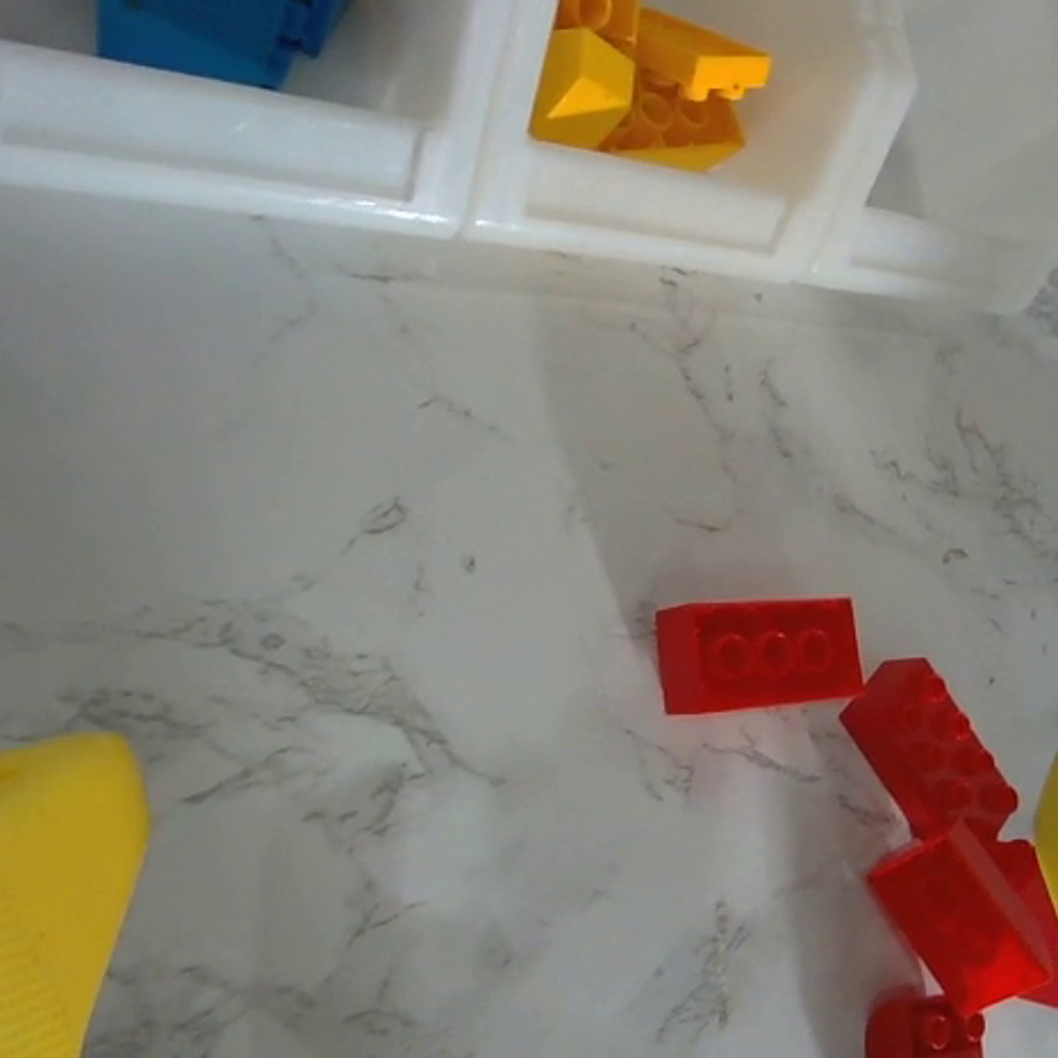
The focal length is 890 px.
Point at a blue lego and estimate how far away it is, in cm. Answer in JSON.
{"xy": [233, 23], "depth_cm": 21.8}
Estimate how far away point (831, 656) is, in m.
0.279
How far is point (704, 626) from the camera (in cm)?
26.1
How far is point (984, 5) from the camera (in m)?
0.356
